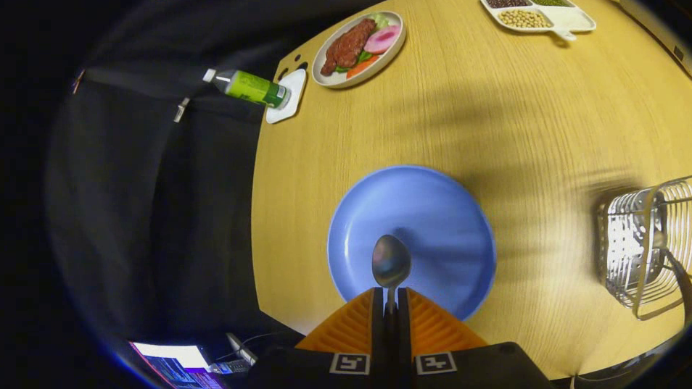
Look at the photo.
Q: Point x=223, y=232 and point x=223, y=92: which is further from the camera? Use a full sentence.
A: Comparing how far point x=223, y=232 and point x=223, y=92 are from the camera, the farther is point x=223, y=232.
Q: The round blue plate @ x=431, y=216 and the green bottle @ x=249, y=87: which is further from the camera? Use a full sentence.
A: Comparing how far the round blue plate @ x=431, y=216 and the green bottle @ x=249, y=87 are from the camera, the farther is the green bottle.
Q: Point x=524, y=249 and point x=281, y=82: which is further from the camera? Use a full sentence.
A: Comparing how far point x=524, y=249 and point x=281, y=82 are from the camera, the farther is point x=281, y=82.
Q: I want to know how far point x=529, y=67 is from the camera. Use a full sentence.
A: Looking through the camera, point x=529, y=67 is about 7 in away.
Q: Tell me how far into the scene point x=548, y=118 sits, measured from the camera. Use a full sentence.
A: Point x=548, y=118 sits 6 in from the camera.
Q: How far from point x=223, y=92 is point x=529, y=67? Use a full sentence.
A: The segment joining point x=529, y=67 and point x=223, y=92 has a length of 21 in.
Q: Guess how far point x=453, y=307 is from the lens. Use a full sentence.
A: From the viewpoint of this photo, point x=453, y=307 is 8 in away.
